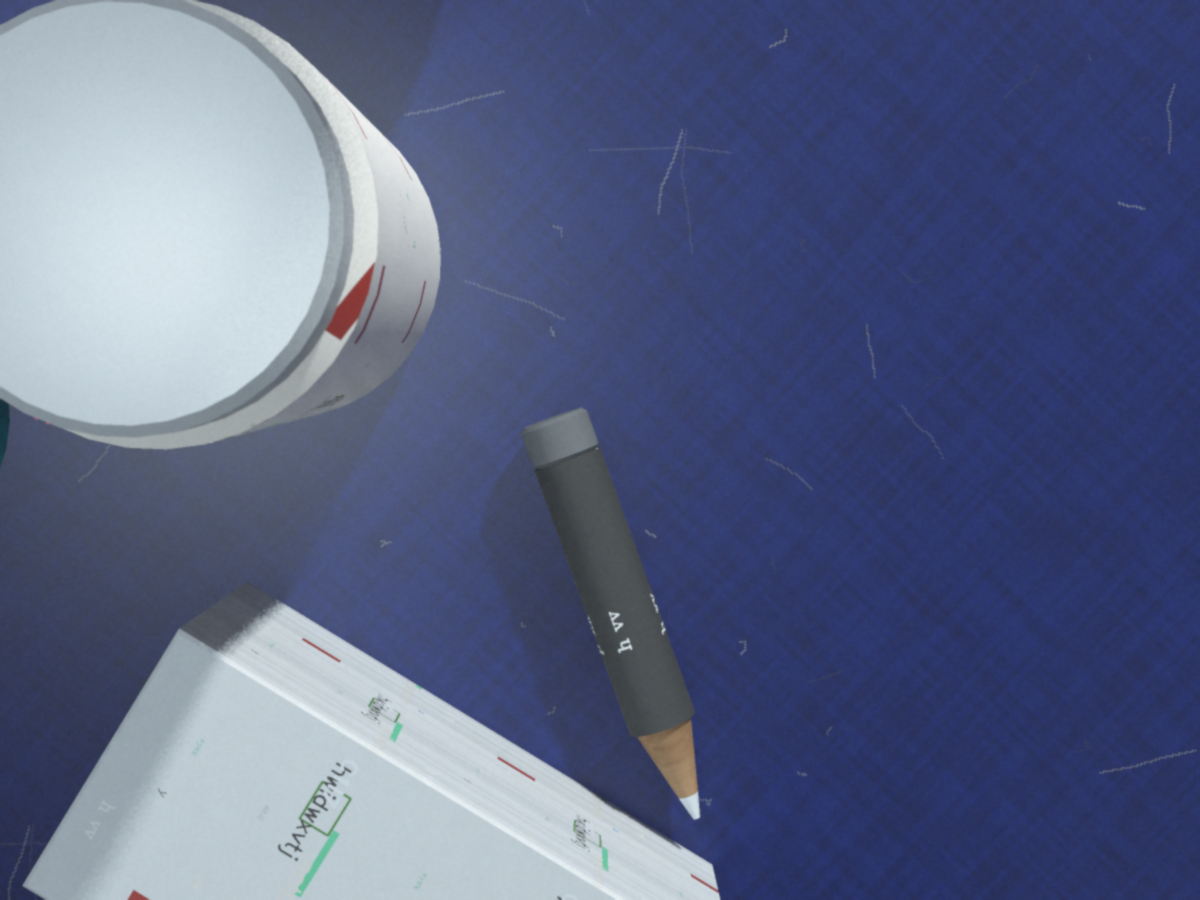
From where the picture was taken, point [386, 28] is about 39.5cm away.
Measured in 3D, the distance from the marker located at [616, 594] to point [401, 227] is 11.5cm.
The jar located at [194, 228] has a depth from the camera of 25.8cm.
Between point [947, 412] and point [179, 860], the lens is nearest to point [179, 860].
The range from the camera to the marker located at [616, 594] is 38.7cm.
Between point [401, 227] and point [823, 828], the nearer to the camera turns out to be point [401, 227].
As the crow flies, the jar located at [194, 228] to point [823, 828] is 23.0cm.
